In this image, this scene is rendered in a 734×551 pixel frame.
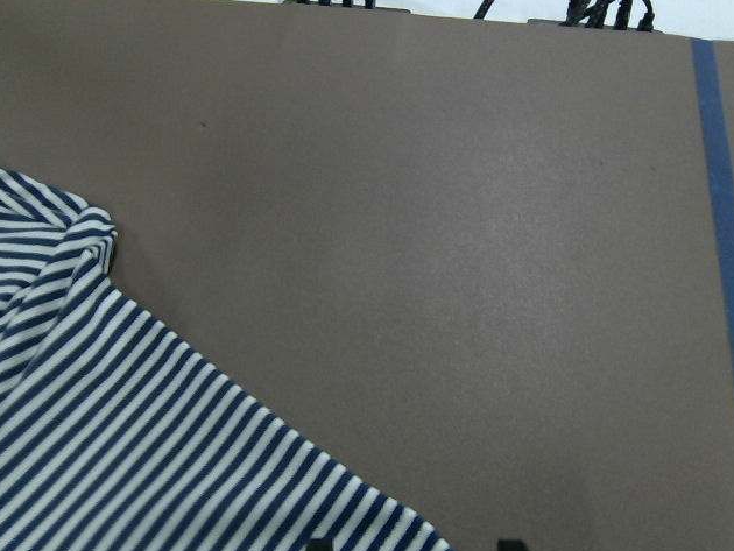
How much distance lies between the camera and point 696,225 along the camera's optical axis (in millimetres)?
209

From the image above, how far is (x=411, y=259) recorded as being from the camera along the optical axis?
20.5 centimetres

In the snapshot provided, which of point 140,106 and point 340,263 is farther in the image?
point 140,106

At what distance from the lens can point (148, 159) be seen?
228 millimetres

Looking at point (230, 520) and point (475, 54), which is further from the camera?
point (475, 54)

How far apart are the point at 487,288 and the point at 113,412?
0.138 metres

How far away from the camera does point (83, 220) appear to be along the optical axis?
0.204m

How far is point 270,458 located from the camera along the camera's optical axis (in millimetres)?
174

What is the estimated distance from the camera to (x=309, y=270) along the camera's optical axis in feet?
0.670

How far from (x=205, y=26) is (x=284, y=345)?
0.167 meters

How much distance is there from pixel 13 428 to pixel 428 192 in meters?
0.169

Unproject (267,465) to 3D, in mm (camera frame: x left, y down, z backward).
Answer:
(32, 61, -173)

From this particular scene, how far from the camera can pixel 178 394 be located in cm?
18.4

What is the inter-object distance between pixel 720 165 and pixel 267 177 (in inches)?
7.34

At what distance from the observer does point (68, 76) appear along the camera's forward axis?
24.8 cm

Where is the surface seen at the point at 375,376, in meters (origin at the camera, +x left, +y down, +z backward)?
(-0.003, 0.035, -0.186)

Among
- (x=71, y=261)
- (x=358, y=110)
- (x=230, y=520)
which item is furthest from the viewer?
(x=358, y=110)

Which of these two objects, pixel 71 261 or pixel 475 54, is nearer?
pixel 71 261

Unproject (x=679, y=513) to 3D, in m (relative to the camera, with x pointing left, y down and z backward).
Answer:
(-0.097, 0.074, -0.166)

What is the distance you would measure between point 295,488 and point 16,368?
105 mm

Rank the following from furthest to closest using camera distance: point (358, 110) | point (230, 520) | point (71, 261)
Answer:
1. point (358, 110)
2. point (71, 261)
3. point (230, 520)

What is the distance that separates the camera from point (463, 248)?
0.679 ft

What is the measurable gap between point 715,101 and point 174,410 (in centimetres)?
25.5
